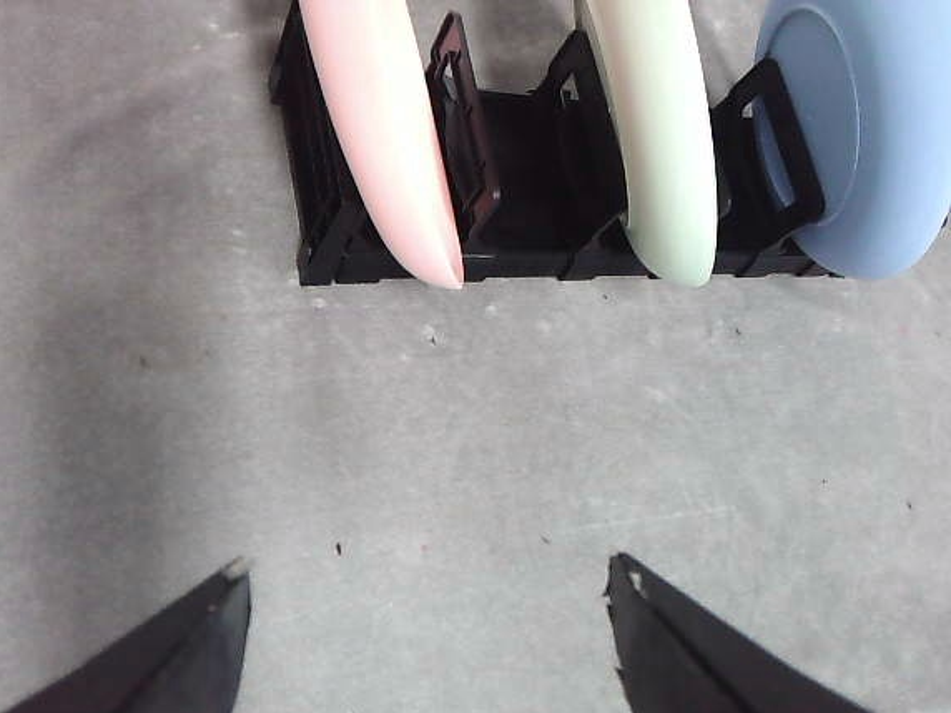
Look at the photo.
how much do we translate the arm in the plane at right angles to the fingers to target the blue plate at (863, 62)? right 20.6 centimeters, up 9.6 centimeters
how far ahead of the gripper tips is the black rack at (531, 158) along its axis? 37.3 centimeters
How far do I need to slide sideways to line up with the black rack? right 5.9 centimeters
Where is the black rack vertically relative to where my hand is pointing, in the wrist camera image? up 4.8 centimeters
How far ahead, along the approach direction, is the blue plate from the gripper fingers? 29.3 centimeters
